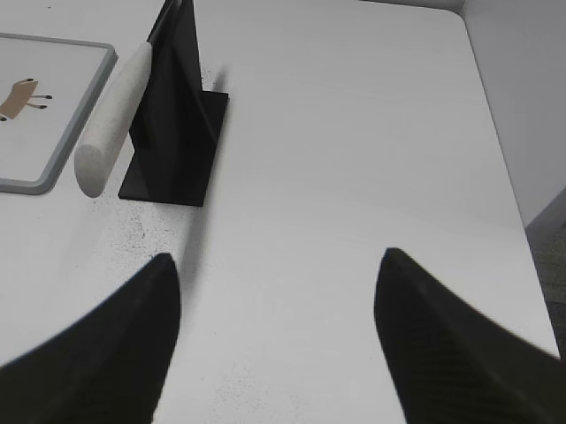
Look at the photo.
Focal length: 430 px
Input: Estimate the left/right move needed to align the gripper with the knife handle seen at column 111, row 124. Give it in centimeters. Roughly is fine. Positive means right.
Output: -10
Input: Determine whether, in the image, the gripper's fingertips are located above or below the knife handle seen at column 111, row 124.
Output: below
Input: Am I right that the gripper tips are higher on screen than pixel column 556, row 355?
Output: yes
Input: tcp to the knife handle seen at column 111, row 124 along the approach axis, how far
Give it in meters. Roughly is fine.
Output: 0.16
